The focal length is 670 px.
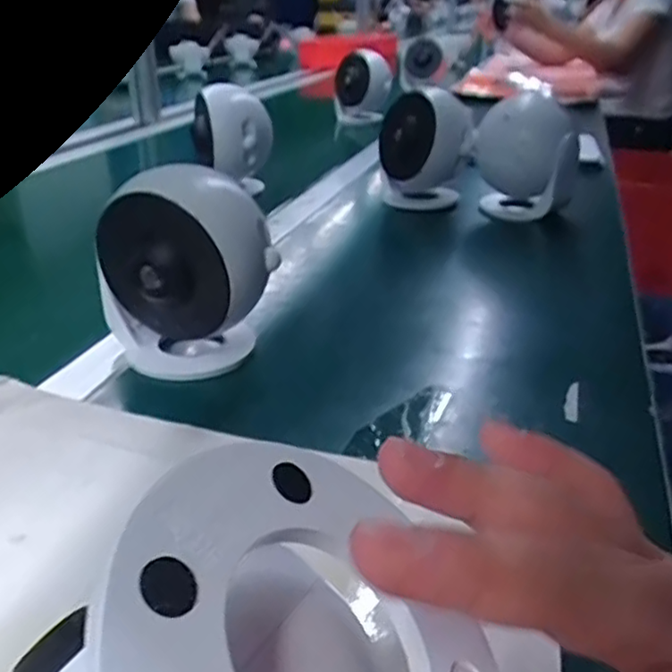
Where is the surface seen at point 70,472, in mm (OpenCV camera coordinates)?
(-144, 74, 361)

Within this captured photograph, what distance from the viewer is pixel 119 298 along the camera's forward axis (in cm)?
46.1

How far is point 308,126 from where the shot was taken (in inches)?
75.77

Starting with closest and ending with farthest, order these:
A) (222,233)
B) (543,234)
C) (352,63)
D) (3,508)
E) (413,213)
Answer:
(3,508) → (222,233) → (543,234) → (413,213) → (352,63)

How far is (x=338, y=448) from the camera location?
0.39 meters

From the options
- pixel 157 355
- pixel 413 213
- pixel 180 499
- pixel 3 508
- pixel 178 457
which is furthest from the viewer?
pixel 413 213

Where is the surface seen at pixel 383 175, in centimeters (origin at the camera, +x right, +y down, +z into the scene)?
(5.7, -19.2, 79.7)

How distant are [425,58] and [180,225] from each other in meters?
1.28

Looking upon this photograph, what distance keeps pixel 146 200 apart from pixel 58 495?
0.597 ft

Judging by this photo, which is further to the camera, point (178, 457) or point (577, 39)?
point (577, 39)

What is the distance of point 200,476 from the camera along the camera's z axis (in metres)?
0.14

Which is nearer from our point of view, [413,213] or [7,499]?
[7,499]

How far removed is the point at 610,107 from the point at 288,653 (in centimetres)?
208.0

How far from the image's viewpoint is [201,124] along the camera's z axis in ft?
2.61

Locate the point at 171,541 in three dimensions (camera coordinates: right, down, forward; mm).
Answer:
(-30, 38, 122)

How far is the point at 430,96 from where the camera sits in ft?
2.45

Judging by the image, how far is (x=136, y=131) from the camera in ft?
4.01

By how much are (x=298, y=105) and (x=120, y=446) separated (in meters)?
1.70

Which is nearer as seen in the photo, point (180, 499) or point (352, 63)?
point (180, 499)

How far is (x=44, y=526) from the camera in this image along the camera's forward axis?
32.2 centimetres

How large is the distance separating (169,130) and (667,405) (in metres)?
1.13

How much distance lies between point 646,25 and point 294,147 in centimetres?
96.7

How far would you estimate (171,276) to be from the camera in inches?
16.95
